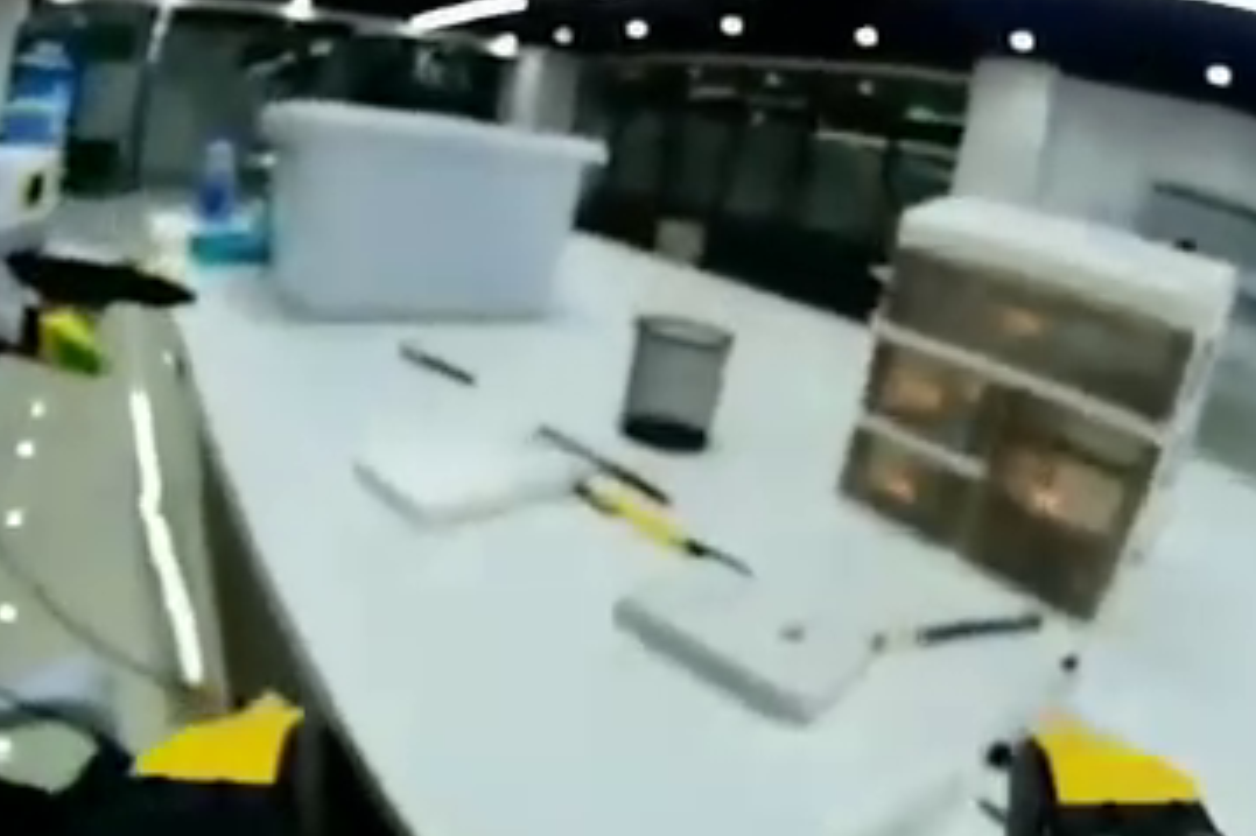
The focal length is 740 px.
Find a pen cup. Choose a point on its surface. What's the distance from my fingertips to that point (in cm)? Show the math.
Where the fingertips would meet: pixel (736, 692), depth ≈ 12.8 cm
Pen cup: pixel (676, 379), depth ≈ 59.5 cm
Forward = object depth − fingertip depth = 59.5 − 12.8 = 46.7 cm
Right of the fingertips ≈ -0.9 cm
Down from the fingertips ≈ -6.4 cm
Distance = √(forward² + right² + down²) = √(46.7² + (-0.9)² + (-6.4)²) = 47.1 cm
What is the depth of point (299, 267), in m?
0.75
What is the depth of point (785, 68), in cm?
548.7
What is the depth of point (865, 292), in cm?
551.9
